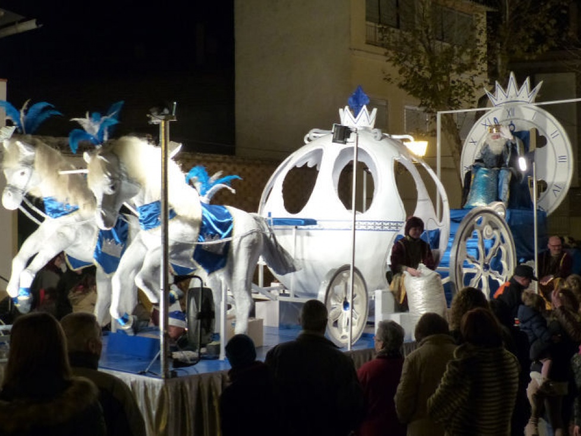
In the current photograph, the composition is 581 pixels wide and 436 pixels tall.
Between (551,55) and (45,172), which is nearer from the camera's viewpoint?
(45,172)

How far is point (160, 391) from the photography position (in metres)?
6.16

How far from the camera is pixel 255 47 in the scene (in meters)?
19.7

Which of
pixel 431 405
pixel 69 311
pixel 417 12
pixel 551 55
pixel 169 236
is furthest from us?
pixel 551 55

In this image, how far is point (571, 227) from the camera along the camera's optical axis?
26.8 m

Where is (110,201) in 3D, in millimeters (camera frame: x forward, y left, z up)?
(6859, 1369, 127)

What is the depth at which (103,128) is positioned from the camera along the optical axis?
7.17 metres

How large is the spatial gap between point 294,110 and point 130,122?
453cm

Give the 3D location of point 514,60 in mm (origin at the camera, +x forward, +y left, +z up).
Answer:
(26784, -6707, 4697)

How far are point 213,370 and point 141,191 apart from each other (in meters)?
1.57

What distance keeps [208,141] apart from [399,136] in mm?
11409

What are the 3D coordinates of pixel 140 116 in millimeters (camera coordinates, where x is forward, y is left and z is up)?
(21148, 3525, 2384)

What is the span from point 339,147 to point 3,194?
11.6ft

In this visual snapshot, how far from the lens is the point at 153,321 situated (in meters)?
9.15

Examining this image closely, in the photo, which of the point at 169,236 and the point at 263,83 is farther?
the point at 263,83

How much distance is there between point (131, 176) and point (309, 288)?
2.82 metres

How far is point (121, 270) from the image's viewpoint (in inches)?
291

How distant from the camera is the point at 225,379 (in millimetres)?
6584

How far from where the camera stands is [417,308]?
8292 mm

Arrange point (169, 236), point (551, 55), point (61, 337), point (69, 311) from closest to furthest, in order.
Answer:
point (61, 337), point (169, 236), point (69, 311), point (551, 55)

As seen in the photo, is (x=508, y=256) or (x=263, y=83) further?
(x=263, y=83)

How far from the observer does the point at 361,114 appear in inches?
370

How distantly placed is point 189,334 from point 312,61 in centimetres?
1251
